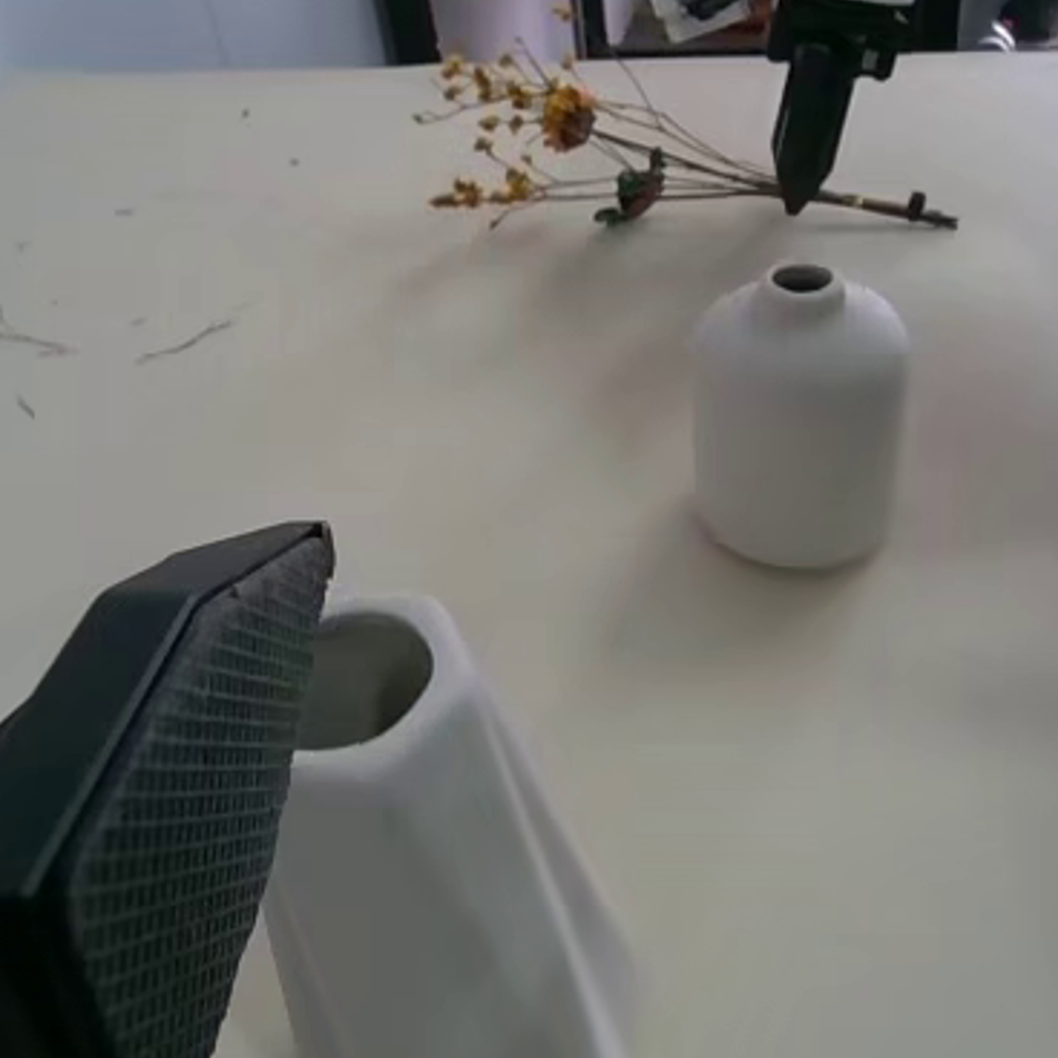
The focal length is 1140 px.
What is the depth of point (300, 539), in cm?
9.7
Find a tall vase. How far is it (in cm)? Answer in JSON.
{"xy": [803, 349], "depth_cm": 32.8}
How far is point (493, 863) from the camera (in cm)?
18.4
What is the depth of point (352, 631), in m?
0.189
